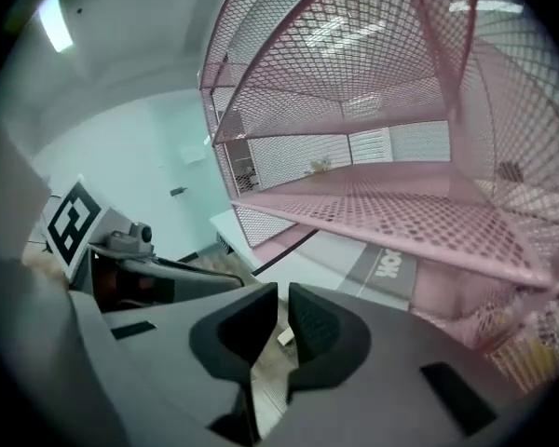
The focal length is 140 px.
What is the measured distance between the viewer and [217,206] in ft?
6.21

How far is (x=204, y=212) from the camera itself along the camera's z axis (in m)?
1.80

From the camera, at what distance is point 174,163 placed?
1483mm

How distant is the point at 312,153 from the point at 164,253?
2.04 m

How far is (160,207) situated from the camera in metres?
1.47

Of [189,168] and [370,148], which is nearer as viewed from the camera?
[370,148]

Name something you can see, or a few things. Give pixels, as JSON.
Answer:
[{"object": "notebook", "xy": [360, 259]}]

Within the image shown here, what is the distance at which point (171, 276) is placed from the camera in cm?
8.6

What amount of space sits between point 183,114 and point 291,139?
70.07 inches

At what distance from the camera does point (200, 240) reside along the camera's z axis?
1.81m

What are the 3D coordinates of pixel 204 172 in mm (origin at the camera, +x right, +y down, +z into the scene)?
(-1018, -674, 1714)

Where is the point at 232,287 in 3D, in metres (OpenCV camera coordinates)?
(-0.042, 0.057, 0.117)

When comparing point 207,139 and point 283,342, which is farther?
point 207,139

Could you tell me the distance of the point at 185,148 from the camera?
1523 millimetres

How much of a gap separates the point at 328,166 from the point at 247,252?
0.58m

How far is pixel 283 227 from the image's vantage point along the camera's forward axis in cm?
24.8

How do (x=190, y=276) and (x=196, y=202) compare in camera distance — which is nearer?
(x=190, y=276)

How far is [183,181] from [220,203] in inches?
22.92
